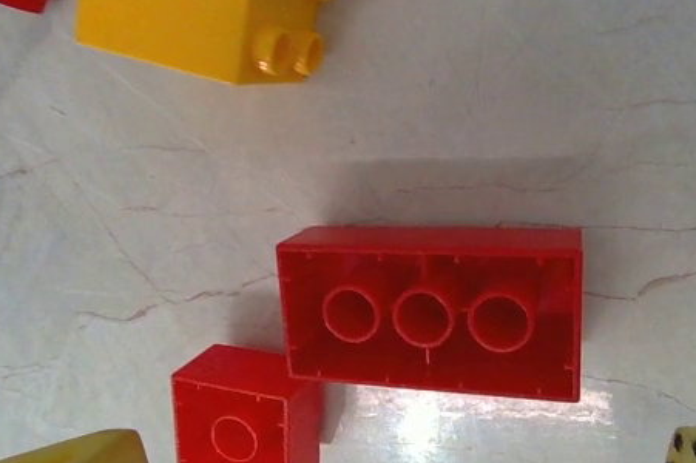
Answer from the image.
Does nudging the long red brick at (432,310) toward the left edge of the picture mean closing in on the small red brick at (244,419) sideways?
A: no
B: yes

B

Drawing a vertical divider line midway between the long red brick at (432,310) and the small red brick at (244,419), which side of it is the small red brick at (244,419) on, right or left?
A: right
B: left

B

